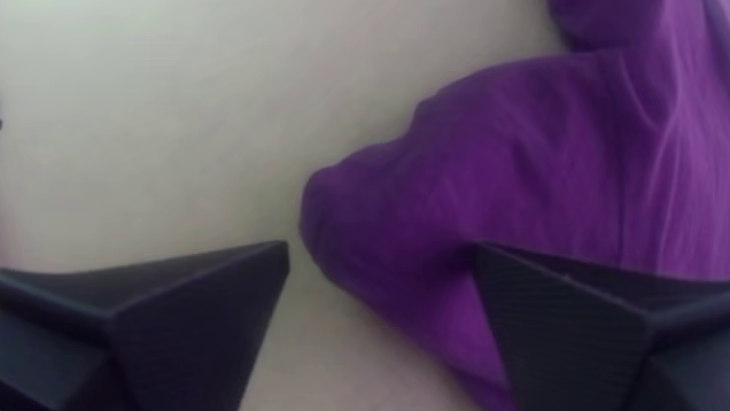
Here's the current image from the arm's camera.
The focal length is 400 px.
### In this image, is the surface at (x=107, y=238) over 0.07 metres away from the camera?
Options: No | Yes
Yes

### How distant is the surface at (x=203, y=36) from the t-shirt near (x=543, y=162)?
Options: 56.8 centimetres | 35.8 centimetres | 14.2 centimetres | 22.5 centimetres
14.2 centimetres

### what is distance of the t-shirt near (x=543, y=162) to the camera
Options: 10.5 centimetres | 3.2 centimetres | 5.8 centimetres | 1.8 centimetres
10.5 centimetres

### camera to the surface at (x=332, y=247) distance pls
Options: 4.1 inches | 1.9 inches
4.1 inches

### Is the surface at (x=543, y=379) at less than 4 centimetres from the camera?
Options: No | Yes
No

